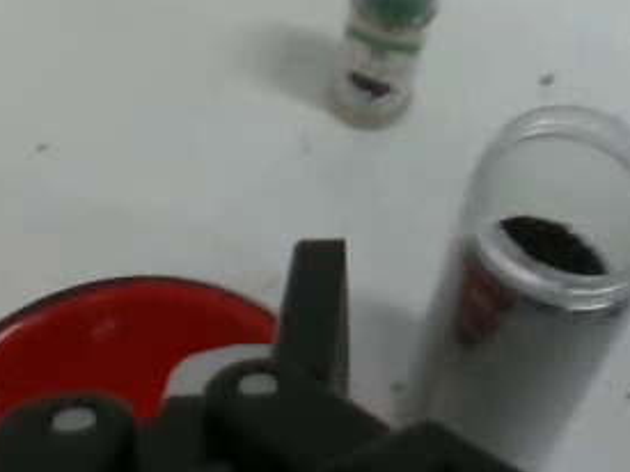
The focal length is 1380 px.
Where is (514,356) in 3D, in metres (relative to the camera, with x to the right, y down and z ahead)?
(0.064, 0.039, 0.446)

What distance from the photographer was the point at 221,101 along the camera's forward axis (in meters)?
0.627

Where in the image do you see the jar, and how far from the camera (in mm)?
(550, 260), 419 mm

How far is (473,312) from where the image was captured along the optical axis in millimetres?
440

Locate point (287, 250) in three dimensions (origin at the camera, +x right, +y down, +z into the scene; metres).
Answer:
(-0.012, 0.006, 0.593)

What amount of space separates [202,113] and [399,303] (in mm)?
126

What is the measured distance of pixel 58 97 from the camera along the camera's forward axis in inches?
24.49

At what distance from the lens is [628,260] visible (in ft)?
1.362

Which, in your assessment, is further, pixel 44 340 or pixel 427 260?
pixel 427 260

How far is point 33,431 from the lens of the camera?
0.429 ft

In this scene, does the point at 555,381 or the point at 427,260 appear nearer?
the point at 555,381

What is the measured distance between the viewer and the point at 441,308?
18.48 inches

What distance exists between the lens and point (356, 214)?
604 mm

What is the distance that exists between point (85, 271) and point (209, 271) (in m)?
0.050

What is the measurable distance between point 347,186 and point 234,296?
4.46 inches

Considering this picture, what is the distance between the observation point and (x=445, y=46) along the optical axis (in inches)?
25.66

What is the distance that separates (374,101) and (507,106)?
0.070m

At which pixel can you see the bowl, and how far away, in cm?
[37, 374], 51.4 cm

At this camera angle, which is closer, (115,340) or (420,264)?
(115,340)
